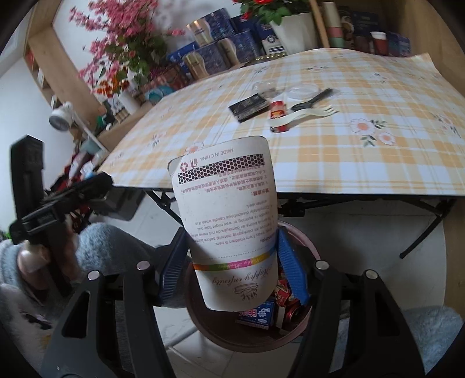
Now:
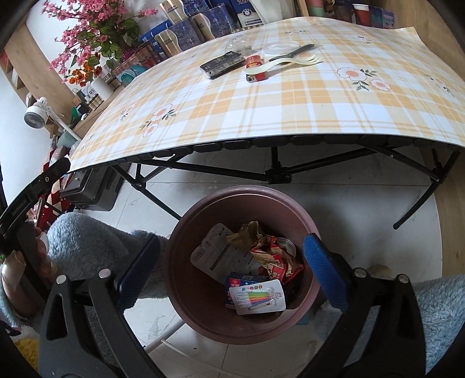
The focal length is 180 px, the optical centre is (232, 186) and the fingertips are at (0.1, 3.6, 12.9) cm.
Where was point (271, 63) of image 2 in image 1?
[293, 115]
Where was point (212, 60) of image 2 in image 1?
[240, 103]
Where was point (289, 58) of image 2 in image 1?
[309, 109]
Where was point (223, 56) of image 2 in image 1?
[249, 99]
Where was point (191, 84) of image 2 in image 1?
[221, 123]
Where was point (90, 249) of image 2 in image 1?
[121, 259]
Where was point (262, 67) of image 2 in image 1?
[284, 119]
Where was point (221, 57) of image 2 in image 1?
[248, 100]
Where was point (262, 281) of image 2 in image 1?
[269, 302]
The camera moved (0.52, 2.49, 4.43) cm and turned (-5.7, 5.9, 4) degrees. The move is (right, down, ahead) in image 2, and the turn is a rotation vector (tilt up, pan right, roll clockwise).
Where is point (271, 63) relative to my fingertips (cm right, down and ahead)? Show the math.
Match in image 1: (293, 115)
Lens distortion: too large to triangulate
Depth by eye ~ 18.1 cm
Right of the camera ~ 4.9 cm
Down from the camera ~ -15.2 cm
Offset = (right, down, depth) - fingertips = (4.9, -15.2, 18.1) - (0.1, 3.6, 12.9) = (4.8, -18.8, 5.2) cm
Is that point where the fingertips would close? no
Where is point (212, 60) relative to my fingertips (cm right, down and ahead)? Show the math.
Match in image 1: (240, 103)
Lens distortion: too large to triangulate
Depth by eye ~ 23.9 cm
Right of the camera ~ -3.3 cm
Down from the camera ~ -20.4 cm
Offset = (right, down, depth) - fingertips = (-3.3, -20.4, 23.9) - (0.1, 3.6, 12.9) = (-3.4, -24.0, 11.0) cm
Is that point where the fingertips would close? no
